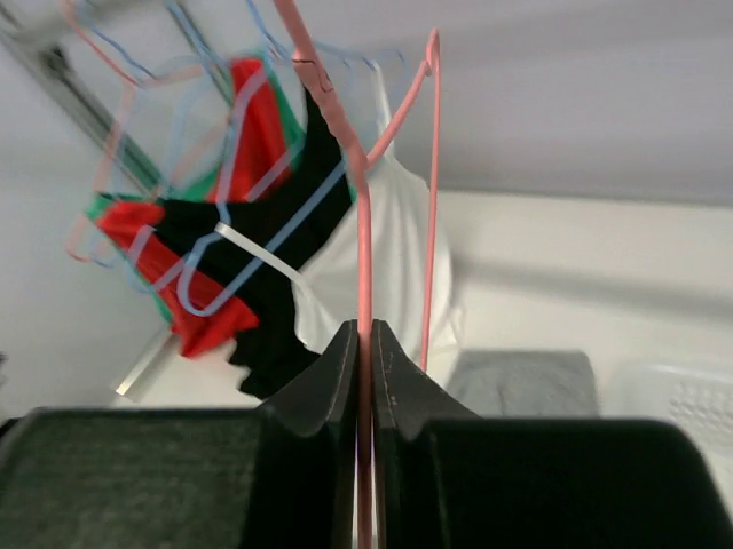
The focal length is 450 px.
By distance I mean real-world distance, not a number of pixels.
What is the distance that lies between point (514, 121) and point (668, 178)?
23.9cm

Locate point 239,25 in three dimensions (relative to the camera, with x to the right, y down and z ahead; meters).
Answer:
(-0.232, -0.462, 0.802)

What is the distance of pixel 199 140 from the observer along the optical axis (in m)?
0.92

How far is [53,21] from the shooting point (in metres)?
0.50

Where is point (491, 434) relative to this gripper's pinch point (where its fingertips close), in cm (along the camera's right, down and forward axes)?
(1.1, -0.6, -11.6)

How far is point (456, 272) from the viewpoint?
706 millimetres

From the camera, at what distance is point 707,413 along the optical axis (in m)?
0.41

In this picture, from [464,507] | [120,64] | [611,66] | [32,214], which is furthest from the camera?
[120,64]

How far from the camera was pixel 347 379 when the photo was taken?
0.10m

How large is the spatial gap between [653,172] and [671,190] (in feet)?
0.14

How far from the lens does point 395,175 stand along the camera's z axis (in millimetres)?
537

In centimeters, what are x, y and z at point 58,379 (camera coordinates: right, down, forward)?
(-53.0, 17.0, 75.9)

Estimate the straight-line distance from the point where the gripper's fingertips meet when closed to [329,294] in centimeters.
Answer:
31.4

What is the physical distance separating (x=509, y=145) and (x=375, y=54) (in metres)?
0.27

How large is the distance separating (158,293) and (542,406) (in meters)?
0.53

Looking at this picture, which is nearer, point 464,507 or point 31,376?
point 464,507

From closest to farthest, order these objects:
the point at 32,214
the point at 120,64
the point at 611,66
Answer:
the point at 611,66 < the point at 32,214 < the point at 120,64

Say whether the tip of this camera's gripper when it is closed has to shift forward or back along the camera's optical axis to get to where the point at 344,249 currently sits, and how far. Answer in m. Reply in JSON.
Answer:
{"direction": "forward", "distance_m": 0.330}

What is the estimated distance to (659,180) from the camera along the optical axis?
0.66 meters

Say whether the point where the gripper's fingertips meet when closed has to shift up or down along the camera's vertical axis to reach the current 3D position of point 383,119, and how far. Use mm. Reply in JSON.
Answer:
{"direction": "up", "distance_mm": 202}

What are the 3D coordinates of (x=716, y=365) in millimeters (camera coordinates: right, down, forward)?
(384, 94, 488)

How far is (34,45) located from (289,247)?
16.41 inches

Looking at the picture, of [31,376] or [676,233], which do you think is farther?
[31,376]

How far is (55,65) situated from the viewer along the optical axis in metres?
0.59

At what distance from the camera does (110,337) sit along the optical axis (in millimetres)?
816

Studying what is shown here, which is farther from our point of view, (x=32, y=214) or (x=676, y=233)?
(x=32, y=214)

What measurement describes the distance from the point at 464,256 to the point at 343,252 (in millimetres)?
305
